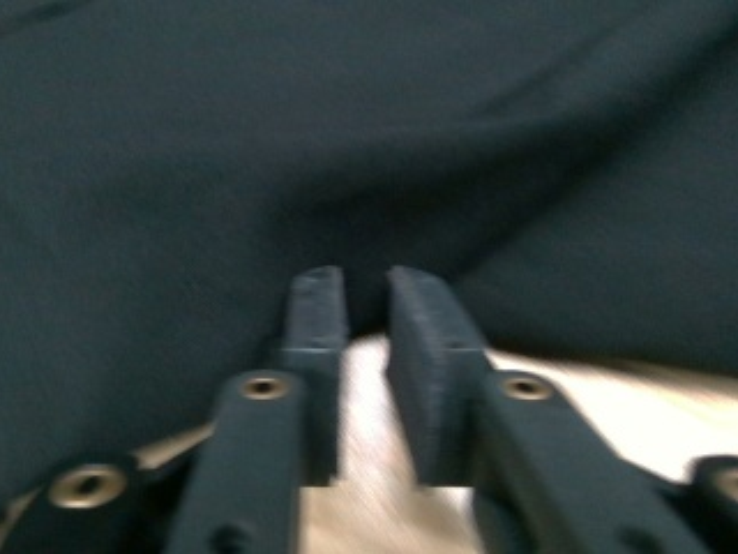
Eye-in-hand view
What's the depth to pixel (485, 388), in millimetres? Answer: 68 millimetres or so.
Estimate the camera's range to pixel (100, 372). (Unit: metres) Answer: 0.084 metres, roughly.
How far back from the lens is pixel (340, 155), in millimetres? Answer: It's 100 millimetres away.
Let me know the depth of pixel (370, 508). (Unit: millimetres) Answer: Close to 89 millimetres.
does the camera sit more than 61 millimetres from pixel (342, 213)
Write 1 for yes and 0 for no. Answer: 1
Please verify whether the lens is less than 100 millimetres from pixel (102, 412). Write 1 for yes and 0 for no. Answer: 1
